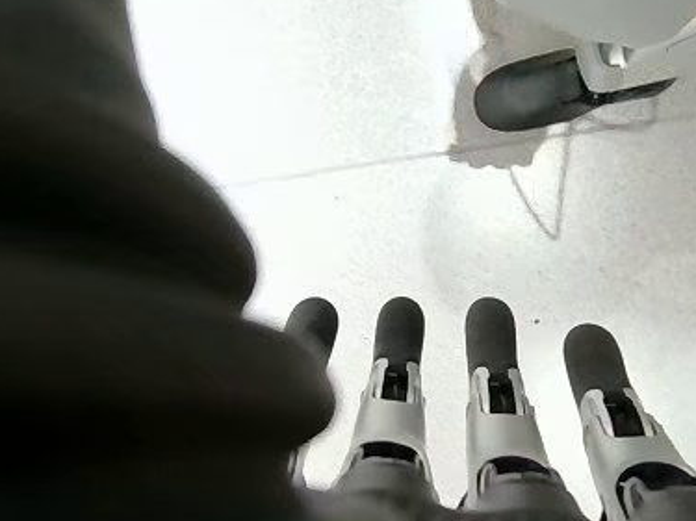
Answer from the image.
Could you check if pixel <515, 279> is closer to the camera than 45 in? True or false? true
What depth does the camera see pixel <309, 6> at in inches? approx. 22.7 in
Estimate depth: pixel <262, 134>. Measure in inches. approx. 23.9 in
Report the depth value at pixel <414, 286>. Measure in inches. approx. 22.9 in
